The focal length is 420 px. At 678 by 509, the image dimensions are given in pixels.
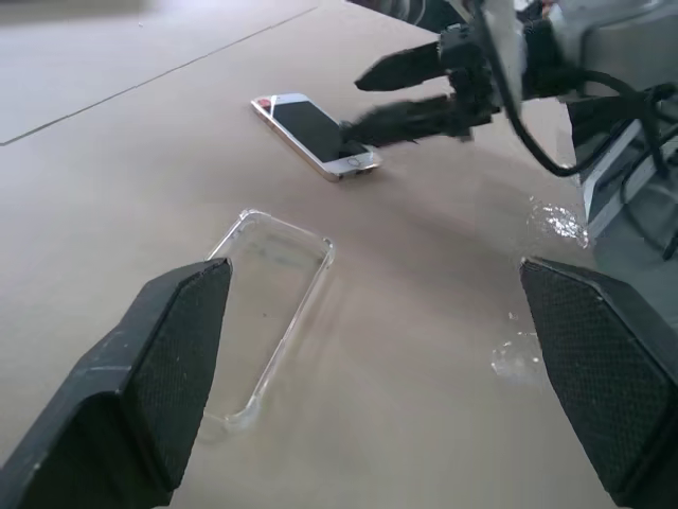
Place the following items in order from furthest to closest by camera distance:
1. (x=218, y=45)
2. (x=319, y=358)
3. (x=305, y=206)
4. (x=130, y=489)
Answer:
(x=218, y=45)
(x=305, y=206)
(x=319, y=358)
(x=130, y=489)

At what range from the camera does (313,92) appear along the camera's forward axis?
15.42 inches

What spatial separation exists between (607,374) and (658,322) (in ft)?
0.04

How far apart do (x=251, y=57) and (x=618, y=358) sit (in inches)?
17.28

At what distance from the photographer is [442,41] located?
24.8cm

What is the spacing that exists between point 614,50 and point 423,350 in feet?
0.69

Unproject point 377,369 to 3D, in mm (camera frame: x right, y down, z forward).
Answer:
(18, 53, 195)

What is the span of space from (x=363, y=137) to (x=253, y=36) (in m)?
0.26

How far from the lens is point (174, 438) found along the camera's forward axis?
0.07m

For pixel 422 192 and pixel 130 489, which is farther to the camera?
pixel 422 192

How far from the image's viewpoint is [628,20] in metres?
0.24

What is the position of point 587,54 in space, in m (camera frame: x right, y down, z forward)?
(0.151, -0.122, 0.250)

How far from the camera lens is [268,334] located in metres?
0.20

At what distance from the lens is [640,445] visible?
2.38 inches

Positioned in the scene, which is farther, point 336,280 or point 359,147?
point 359,147

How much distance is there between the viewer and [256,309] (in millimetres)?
204

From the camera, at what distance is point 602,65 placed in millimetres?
251
